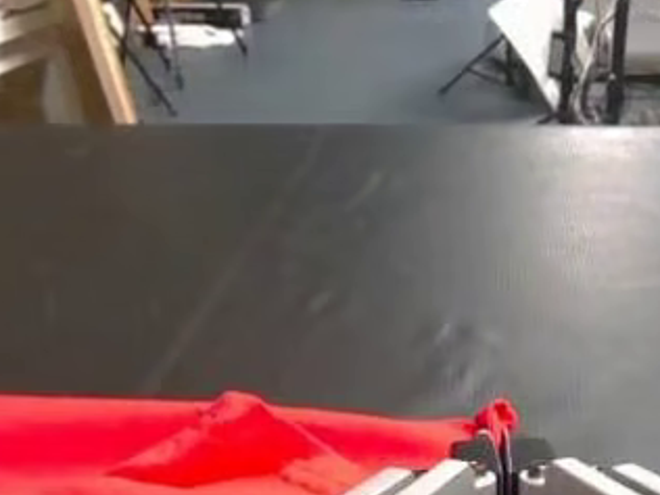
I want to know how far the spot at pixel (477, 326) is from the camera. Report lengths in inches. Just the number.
11.2

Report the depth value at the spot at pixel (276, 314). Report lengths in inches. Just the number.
12.3

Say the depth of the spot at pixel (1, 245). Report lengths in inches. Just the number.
16.0

